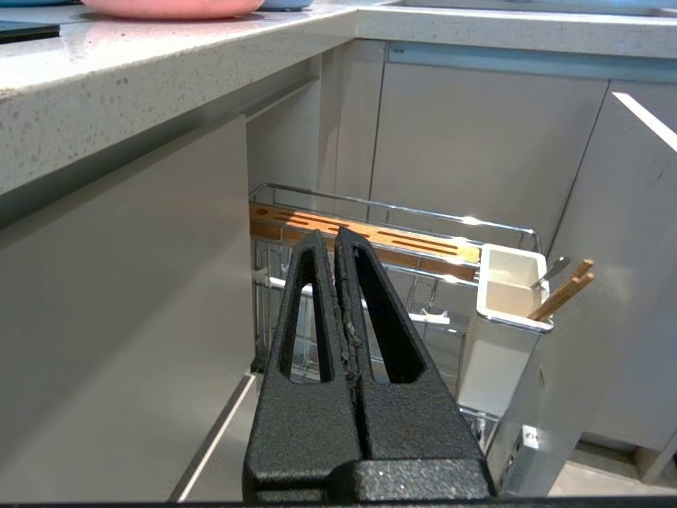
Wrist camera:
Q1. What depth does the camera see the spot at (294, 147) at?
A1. Approximately 76.3 centimetres.

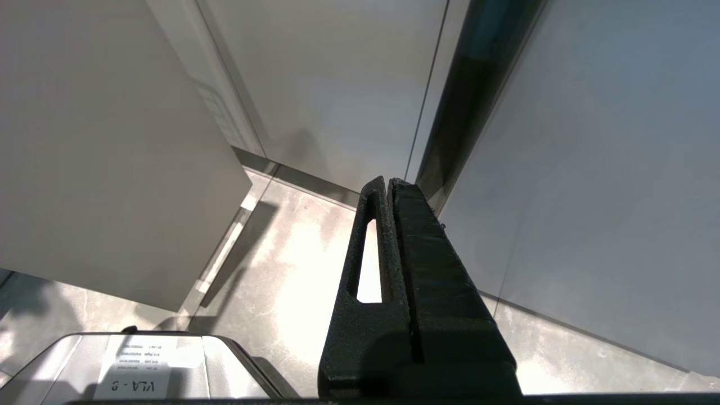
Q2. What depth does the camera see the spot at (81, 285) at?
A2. Approximately 44.1 centimetres.

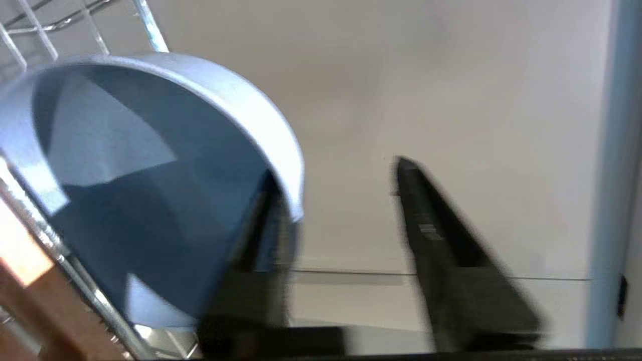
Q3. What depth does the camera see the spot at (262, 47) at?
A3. Approximately 24.3 centimetres.

